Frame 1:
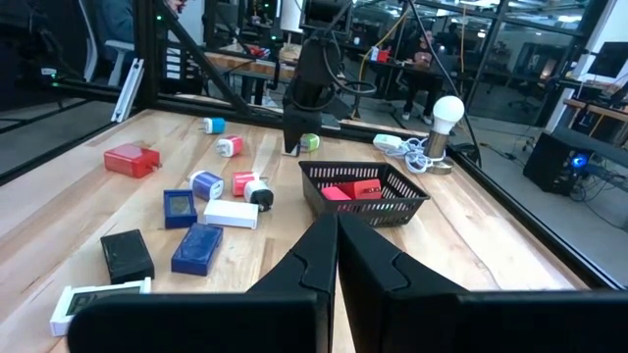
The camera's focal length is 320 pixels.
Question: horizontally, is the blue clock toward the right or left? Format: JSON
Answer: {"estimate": "left"}

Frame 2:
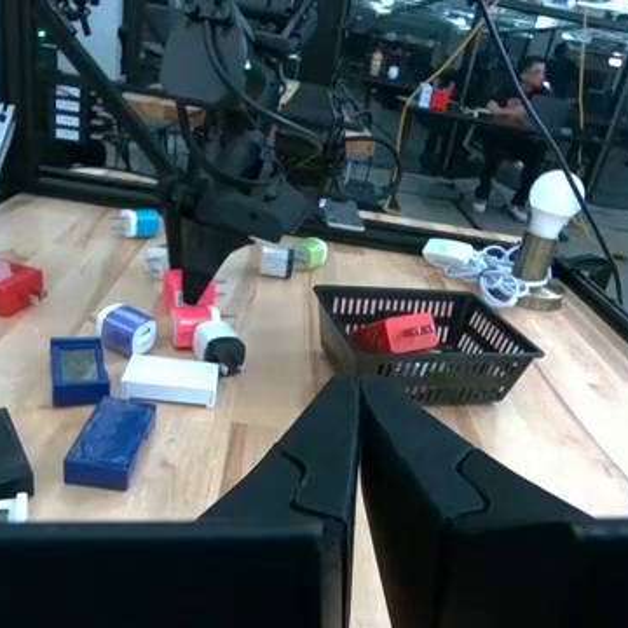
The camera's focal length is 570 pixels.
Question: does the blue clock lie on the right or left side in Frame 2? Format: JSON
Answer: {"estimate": "left"}

